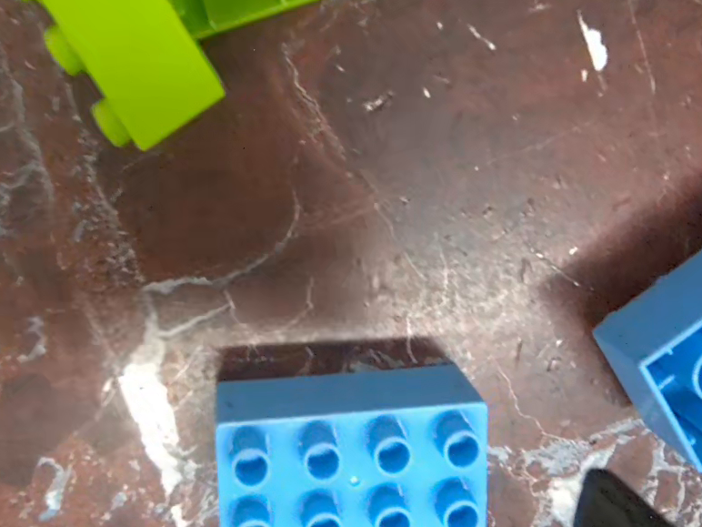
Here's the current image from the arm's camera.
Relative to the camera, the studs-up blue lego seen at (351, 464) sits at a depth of 15.2 centimetres.
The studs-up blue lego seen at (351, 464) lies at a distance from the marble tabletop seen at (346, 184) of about 6.1 centimetres.
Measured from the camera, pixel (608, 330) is 16.8 centimetres away.
